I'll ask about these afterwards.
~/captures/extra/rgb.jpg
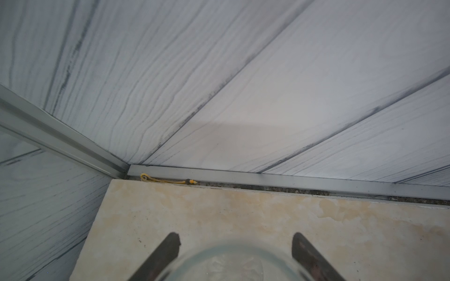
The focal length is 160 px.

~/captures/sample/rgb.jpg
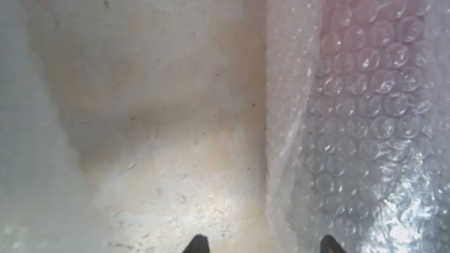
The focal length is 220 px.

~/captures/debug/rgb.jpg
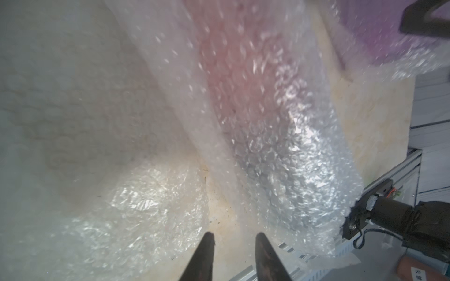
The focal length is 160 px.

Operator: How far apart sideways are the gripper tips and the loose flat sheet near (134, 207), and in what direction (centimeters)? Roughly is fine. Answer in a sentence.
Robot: Centering the tool tip on the loose flat sheet near (134, 207) calls for a sideways translation of 9 centimeters left.
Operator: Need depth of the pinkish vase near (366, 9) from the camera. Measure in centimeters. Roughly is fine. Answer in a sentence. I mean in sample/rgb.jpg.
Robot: Looking through the camera, the pinkish vase near (366, 9) is about 10 centimeters away.
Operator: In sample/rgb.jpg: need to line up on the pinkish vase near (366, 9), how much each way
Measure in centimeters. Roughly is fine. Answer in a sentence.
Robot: The horizontal and vertical correction to target the pinkish vase near (366, 9) is 5 centimeters right and 8 centimeters up.
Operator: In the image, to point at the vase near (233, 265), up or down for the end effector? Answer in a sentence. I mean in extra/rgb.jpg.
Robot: To face the vase near (233, 265) head-on, the arm should shift in its camera frame down.
